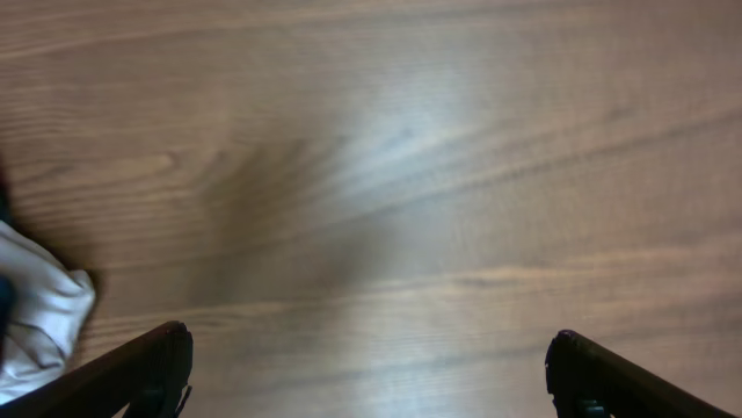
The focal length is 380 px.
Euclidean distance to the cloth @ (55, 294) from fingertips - 26.1 cm
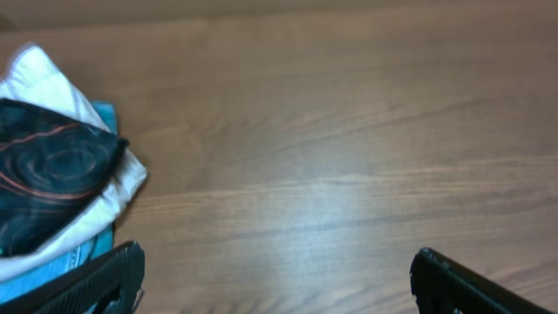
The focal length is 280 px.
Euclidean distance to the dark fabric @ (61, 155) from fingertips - 34.8 cm
